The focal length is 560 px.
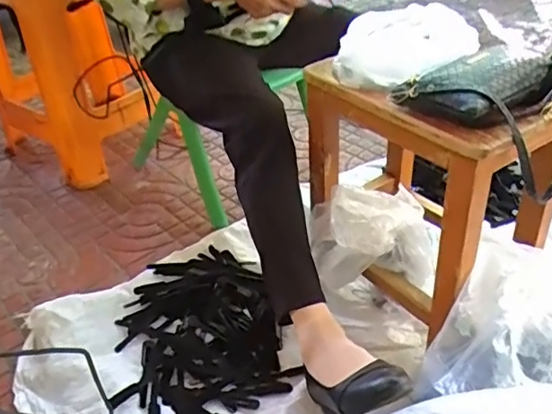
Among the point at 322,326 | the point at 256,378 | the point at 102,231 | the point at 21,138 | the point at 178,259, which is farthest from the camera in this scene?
the point at 21,138

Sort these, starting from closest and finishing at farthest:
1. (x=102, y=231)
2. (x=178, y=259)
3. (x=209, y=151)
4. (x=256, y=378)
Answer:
(x=256, y=378)
(x=178, y=259)
(x=102, y=231)
(x=209, y=151)

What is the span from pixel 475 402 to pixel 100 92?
1.161 m

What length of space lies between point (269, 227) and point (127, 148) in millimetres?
727

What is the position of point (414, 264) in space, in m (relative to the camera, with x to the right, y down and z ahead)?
(0.211, 0.088, 0.848)

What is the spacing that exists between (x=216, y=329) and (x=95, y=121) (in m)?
0.625

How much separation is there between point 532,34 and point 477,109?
1.362 meters

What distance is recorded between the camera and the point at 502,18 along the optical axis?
1.879m

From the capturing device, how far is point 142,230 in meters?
1.179

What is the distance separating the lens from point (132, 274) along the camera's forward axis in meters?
1.034

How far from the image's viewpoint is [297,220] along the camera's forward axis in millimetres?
860

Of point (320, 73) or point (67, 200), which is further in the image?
point (67, 200)

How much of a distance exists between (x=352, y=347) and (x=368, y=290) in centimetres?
24.9

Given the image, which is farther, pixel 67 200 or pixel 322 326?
pixel 67 200

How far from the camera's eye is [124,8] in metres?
0.917

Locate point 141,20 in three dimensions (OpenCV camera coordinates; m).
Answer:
(-0.226, -0.314, 0.950)

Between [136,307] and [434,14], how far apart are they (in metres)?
0.662

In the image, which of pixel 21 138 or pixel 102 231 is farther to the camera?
pixel 21 138

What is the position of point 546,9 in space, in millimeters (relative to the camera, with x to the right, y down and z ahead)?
(936, -684, 1928)

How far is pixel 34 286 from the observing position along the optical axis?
104.4 centimetres

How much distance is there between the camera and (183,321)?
909mm

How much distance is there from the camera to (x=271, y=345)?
2.902 feet

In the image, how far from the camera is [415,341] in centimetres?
86.9
